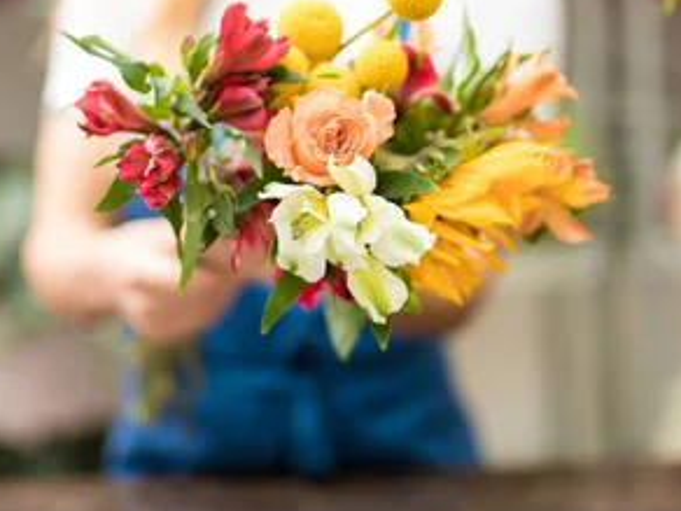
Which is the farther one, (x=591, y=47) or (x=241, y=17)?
(x=591, y=47)

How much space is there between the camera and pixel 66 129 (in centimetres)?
125

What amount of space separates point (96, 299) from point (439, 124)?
2.01ft

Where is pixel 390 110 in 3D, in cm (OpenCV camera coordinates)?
(2, -6, 59)

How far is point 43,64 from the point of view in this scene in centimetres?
203

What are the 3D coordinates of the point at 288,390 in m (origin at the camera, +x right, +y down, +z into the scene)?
(-0.04, 0.12, 1.31)

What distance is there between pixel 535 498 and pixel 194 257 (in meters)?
0.46

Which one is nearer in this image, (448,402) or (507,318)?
(448,402)

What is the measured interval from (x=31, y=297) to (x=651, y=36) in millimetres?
902

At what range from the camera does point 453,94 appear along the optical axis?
658 mm

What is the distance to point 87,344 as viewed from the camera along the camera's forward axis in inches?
80.0

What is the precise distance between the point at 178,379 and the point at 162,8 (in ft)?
1.03

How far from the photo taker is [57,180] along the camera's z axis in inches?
49.5

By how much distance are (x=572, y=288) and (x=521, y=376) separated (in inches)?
6.1

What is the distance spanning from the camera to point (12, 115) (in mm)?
2042

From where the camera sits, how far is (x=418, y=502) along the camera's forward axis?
990 mm

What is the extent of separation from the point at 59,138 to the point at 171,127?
0.68 metres

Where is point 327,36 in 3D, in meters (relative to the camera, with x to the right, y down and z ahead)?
(-0.01, -0.09, 0.62)

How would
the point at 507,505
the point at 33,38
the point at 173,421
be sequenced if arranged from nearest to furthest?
the point at 507,505, the point at 173,421, the point at 33,38

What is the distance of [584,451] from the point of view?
7.34 feet

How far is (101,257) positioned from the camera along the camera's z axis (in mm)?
1129

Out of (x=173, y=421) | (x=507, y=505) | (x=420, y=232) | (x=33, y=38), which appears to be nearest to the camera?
(x=420, y=232)

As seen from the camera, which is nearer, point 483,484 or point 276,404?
point 483,484
